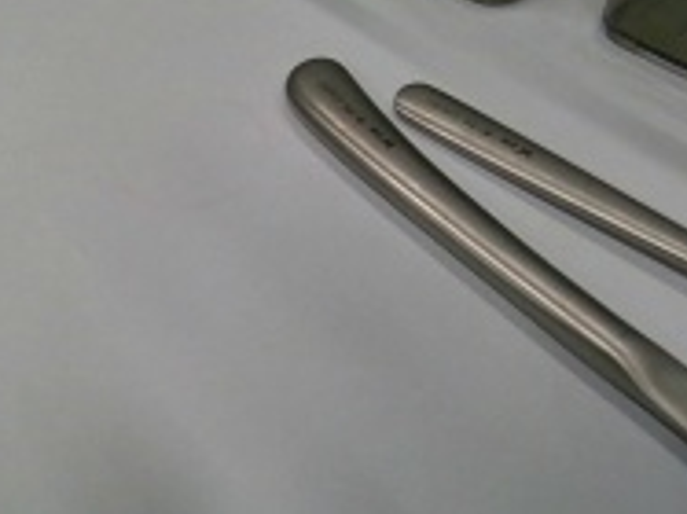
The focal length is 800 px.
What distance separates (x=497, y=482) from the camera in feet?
0.475

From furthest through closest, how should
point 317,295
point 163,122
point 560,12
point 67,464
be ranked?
1. point 560,12
2. point 163,122
3. point 317,295
4. point 67,464

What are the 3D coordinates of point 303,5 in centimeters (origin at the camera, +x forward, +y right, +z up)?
(22.7, -1.2, 7.1)

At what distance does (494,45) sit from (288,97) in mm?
56

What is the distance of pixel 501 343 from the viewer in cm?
16.2

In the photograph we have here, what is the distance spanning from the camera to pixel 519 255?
0.171 meters

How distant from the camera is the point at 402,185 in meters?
0.181

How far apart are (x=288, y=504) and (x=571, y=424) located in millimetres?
54

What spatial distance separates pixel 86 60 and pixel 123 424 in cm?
11.2

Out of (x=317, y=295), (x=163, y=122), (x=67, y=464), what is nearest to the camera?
(x=67, y=464)

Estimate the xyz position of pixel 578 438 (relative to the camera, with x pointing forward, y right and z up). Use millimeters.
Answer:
(150, 41, -33)

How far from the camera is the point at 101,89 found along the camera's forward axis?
0.206 m

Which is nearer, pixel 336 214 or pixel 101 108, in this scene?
pixel 336 214

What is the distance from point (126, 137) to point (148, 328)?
58mm

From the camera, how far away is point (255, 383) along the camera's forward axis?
0.155 metres

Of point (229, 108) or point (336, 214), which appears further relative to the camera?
point (229, 108)

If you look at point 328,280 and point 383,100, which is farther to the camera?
point 383,100

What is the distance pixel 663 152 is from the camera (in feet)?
0.635

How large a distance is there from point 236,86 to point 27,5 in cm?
7.7

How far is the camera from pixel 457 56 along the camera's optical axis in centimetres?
21.3

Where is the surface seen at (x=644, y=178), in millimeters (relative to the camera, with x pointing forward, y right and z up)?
(188, 66, 17)

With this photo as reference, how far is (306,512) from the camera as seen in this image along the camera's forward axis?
0.460 feet
